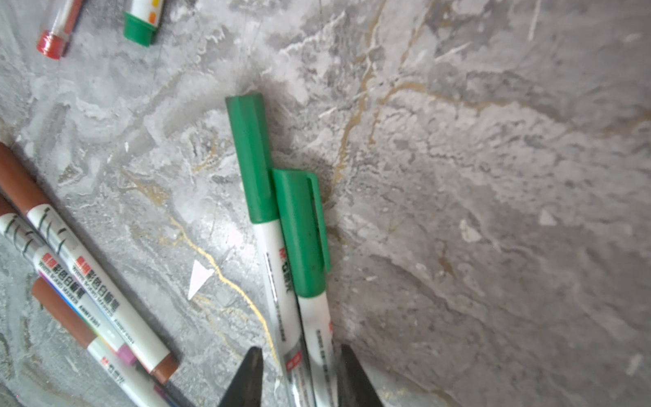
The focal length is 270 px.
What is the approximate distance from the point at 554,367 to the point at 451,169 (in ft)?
0.208

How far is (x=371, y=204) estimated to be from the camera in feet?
0.302

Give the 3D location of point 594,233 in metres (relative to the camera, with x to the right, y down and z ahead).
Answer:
(0.072, 0.008, 0.080)

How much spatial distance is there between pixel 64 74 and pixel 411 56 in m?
0.145

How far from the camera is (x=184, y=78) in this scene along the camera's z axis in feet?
0.327

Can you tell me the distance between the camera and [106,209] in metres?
0.119

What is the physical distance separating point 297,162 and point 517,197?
0.219 ft

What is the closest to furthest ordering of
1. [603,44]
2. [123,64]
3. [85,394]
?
[603,44]
[123,64]
[85,394]

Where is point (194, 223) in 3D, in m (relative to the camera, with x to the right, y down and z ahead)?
(-0.054, 0.008, 0.109)

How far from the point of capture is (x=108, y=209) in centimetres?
11.9

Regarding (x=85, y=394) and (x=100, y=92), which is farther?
(x=85, y=394)

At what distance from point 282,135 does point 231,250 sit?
47 mm

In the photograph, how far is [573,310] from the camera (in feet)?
0.277

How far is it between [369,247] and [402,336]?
3.1 cm

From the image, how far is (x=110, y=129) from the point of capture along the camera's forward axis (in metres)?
0.111

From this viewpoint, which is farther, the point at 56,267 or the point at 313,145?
the point at 56,267

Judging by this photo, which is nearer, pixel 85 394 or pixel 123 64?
pixel 123 64

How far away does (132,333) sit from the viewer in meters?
0.116

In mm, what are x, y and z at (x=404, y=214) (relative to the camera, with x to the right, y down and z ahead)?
(25, 3, 90)

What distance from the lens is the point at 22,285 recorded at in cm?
14.4

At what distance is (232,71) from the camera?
0.095 meters

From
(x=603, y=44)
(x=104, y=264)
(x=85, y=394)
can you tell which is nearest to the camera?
(x=603, y=44)

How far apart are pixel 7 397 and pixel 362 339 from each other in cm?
25.4
